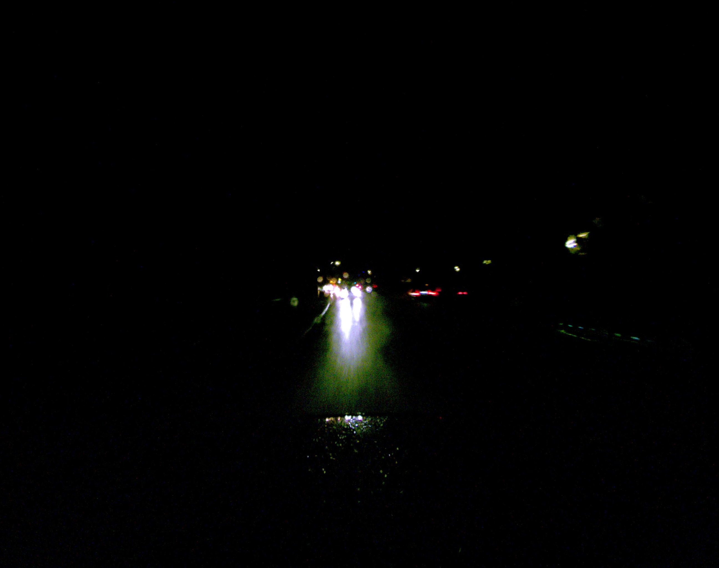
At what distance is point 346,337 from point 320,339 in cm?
82

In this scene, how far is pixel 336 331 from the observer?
917 centimetres

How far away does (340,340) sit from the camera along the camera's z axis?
25.4ft

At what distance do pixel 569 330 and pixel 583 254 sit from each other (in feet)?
129

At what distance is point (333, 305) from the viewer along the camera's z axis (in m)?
21.0

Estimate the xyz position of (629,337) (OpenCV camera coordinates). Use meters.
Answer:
(7.57, 1.42, 7.11)

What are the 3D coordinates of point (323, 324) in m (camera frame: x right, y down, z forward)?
(-1.67, 1.64, 11.12)

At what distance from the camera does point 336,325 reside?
10.6 metres

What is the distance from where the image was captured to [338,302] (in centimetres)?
2380

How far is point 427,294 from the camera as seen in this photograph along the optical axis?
18.1 meters

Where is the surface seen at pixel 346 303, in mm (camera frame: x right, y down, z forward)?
(-1290, 1468, 22655)

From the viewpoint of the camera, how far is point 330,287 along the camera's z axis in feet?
230

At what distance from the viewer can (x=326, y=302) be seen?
22.0 metres

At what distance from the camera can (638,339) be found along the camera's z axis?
267 inches
